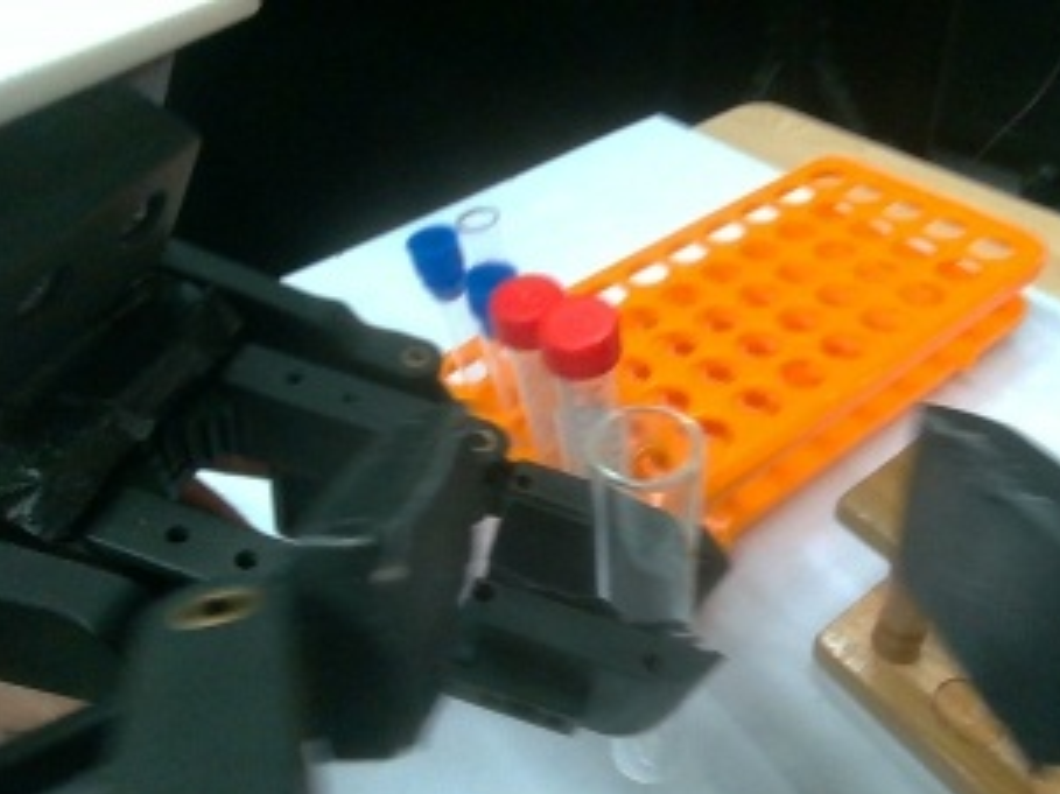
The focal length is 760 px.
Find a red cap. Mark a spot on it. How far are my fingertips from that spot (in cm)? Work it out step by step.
Where the fingertips would meet: pixel (674, 463), depth ≈ 11.2 cm
Red cap: pixel (582, 323), depth ≈ 18.5 cm
Forward = object depth − fingertip depth = 18.5 − 11.2 = 7.3 cm
Right of the fingertips ≈ -1.7 cm
Down from the fingertips ≈ -3.0 cm
Distance = √(forward² + right² + down²) = √(7.3² + (-1.7)² + (-3.0)²) = 8.1 cm
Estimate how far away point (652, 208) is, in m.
0.461
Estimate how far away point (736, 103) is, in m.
1.492
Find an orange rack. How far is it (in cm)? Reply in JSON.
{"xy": [820, 302], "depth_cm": 30.1}
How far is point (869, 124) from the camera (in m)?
1.480
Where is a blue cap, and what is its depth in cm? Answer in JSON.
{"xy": [432, 243], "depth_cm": 23.0}
